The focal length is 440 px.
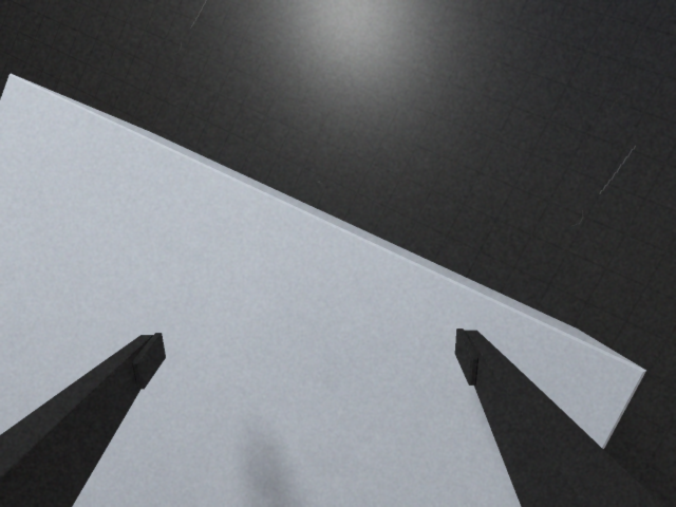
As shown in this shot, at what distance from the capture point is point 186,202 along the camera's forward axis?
0.159m

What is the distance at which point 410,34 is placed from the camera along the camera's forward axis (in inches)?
8.78

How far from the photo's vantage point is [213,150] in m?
0.255

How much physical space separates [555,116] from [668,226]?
6.7 cm

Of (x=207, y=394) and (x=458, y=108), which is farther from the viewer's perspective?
(x=458, y=108)

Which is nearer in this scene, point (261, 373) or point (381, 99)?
point (261, 373)

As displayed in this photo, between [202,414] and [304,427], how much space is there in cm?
3.8

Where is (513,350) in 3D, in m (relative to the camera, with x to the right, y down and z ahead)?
(0.050, 0.027, 0.125)

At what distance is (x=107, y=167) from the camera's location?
17.0 cm

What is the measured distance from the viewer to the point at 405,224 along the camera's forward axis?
0.221 metres

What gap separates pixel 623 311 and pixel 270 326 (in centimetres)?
15.2

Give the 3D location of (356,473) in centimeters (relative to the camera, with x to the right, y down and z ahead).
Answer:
(0.6, 6.8, 13.7)

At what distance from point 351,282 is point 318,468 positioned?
6.0 cm

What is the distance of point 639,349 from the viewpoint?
0.189 meters

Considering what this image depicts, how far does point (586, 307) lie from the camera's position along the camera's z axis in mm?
196

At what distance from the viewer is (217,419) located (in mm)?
152

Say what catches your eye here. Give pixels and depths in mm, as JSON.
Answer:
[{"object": "box", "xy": [255, 330], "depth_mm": 149}]

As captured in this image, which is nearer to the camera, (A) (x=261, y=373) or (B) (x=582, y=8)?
(A) (x=261, y=373)
